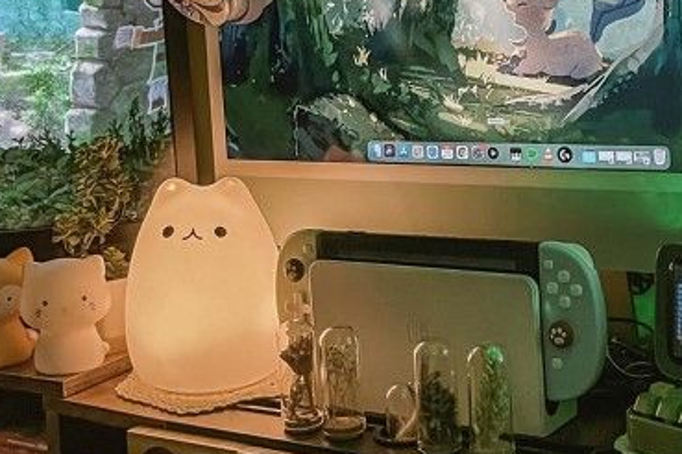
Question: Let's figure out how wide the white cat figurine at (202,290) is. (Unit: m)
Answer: 0.10

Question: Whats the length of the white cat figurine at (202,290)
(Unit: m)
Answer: 0.15

